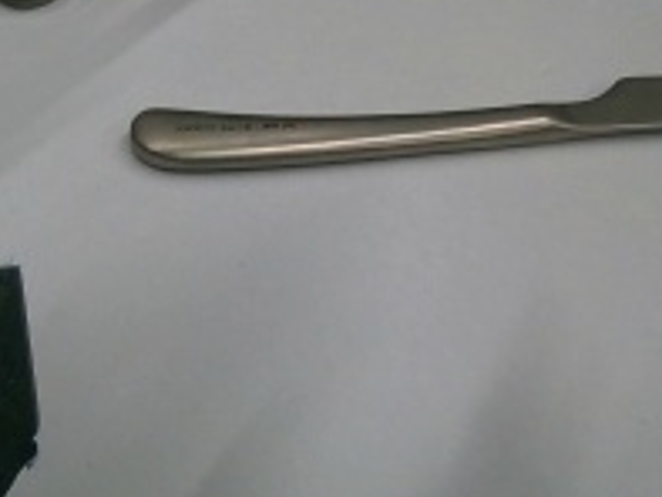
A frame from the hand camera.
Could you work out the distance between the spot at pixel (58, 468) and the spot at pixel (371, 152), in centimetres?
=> about 10.4 cm
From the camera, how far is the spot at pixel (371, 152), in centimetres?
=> about 18.7 cm
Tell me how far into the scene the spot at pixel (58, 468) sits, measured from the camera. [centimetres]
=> about 13.1 cm
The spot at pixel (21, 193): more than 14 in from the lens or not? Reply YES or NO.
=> NO
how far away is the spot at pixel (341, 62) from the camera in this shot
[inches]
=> about 8.3 in
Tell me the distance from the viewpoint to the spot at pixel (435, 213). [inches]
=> about 7.1 in
